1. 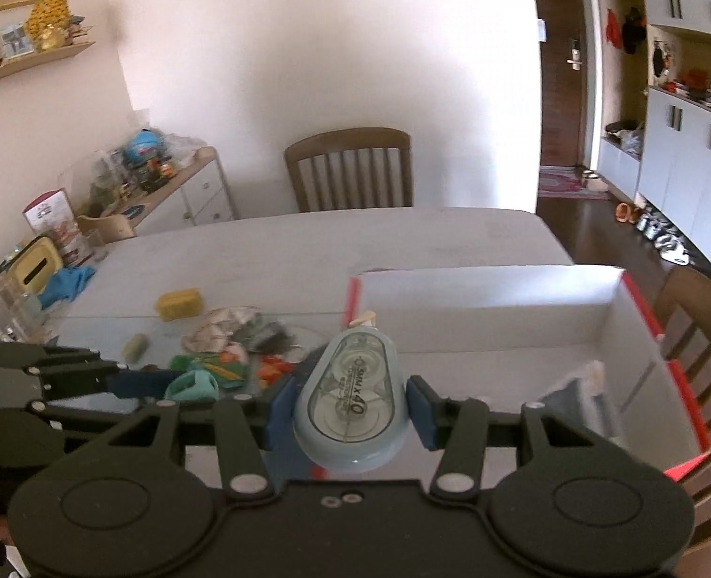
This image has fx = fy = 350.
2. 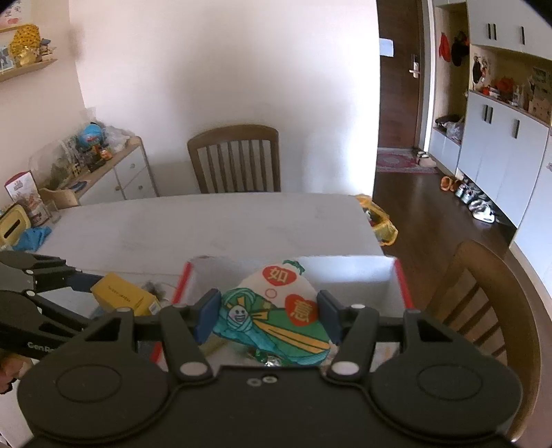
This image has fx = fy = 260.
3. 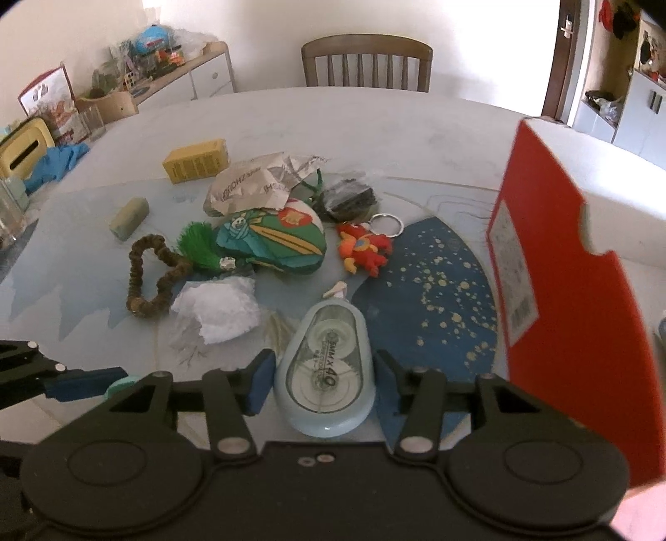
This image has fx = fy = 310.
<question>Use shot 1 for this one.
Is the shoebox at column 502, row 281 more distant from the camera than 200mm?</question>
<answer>Yes.</answer>
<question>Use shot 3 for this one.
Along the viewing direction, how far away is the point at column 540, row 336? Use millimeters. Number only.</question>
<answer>132</answer>
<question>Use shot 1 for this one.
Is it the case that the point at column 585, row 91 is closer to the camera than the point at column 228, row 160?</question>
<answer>No.</answer>
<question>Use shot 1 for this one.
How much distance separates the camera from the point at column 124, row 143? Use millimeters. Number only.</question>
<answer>1131</answer>
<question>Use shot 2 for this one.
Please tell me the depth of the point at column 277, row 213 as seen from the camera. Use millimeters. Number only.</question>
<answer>592</answer>
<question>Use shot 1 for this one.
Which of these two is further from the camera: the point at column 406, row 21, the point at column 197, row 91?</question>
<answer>point at column 197, row 91</answer>
